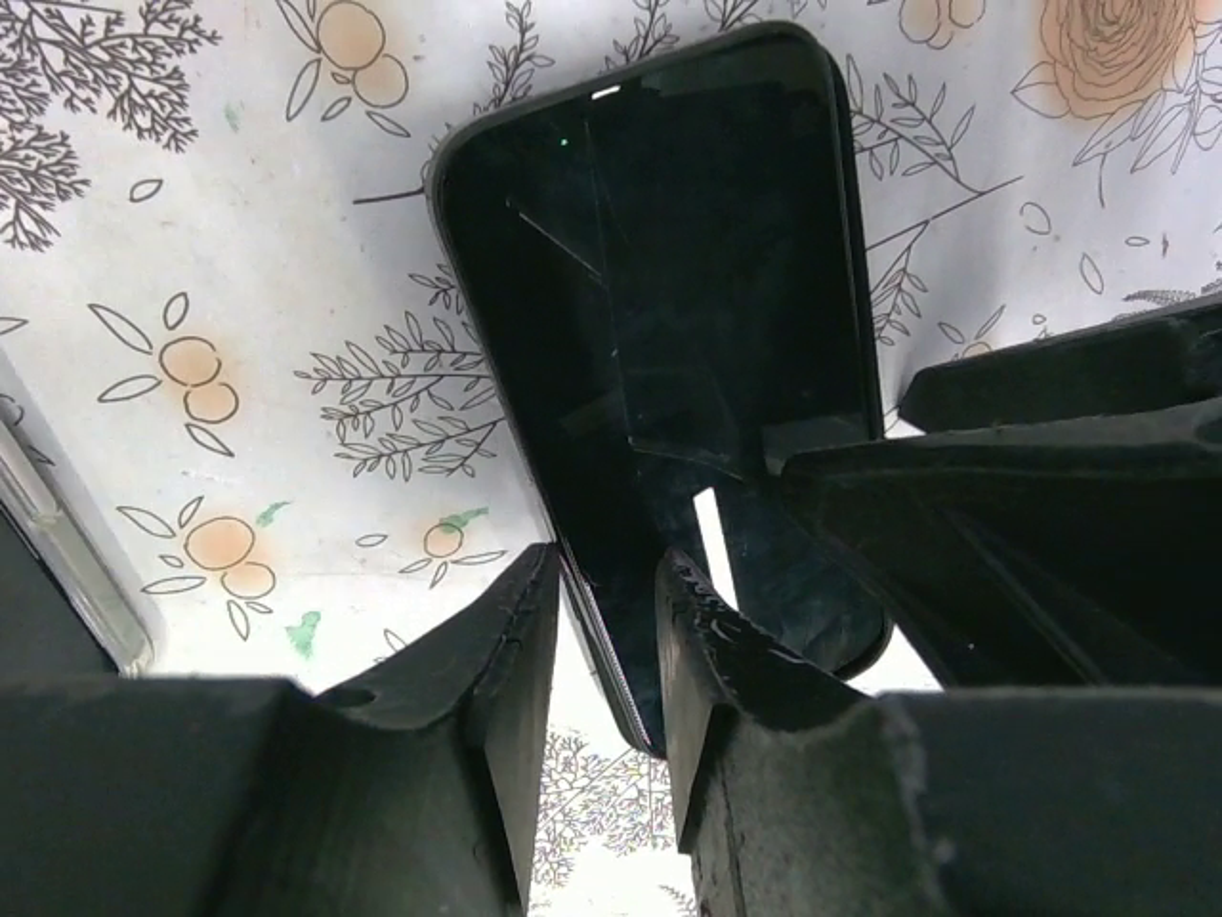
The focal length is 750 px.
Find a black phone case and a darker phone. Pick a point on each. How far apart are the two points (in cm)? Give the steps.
Black phone case: pixel (596, 635), depth ≈ 16.0 cm
Darker phone: pixel (652, 224), depth ≈ 12.2 cm
Offset across the image ≈ 7.7 cm
Depth offset = 16.0 − 12.2 = 3.8 cm
Distance = √(offset across the image² + depth offset²) = √(7.7² + 3.8²) = 8.6 cm
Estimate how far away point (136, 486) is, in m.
0.136
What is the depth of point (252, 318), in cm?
13.0
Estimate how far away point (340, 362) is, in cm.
13.8
